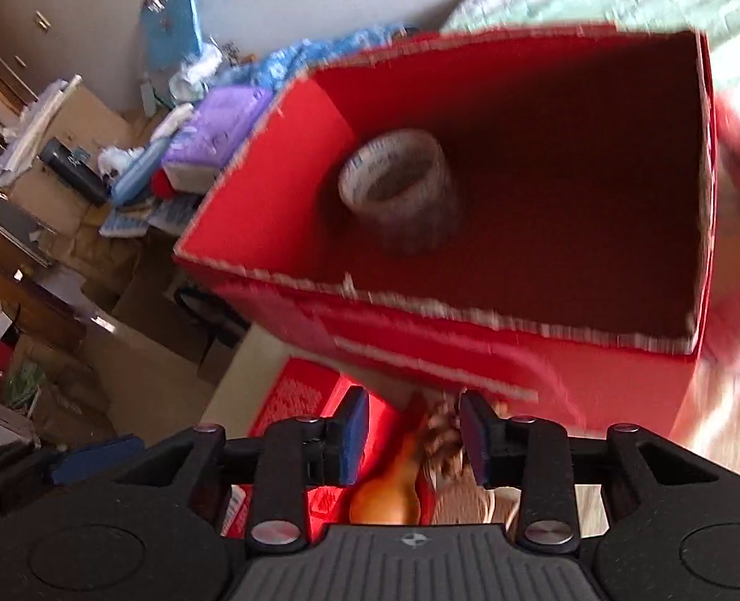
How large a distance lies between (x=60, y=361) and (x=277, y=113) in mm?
2047

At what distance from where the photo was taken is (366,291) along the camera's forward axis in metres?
0.346

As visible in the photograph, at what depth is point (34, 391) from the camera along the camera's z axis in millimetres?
1513

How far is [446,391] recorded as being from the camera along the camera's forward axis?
26.1 cm

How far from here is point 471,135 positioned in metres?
0.319

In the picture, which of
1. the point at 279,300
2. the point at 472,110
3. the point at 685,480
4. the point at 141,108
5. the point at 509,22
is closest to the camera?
the point at 685,480

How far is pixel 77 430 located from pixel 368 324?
69.43 inches

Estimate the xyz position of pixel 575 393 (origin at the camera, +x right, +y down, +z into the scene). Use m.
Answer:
(0.081, 0.038, 0.171)

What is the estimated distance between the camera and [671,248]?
23.8 centimetres

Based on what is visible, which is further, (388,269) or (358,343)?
(388,269)

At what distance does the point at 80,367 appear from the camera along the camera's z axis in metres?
1.862

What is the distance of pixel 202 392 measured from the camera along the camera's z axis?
1442 mm

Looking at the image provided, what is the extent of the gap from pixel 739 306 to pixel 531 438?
0.592 feet

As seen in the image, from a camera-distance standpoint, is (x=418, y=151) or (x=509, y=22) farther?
(x=509, y=22)

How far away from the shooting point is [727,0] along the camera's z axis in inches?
12.06

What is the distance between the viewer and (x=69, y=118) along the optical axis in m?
0.929

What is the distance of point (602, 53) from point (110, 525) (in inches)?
11.00

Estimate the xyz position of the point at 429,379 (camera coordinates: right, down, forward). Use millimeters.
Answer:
(32, 42, 246)

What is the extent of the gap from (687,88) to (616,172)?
0.297 ft

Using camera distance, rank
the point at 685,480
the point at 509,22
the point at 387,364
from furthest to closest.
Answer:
the point at 509,22, the point at 387,364, the point at 685,480

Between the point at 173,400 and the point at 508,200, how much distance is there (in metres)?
1.516

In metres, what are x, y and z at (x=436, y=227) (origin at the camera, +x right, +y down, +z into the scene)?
(0.046, -0.051, 0.320)

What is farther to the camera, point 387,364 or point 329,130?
point 329,130
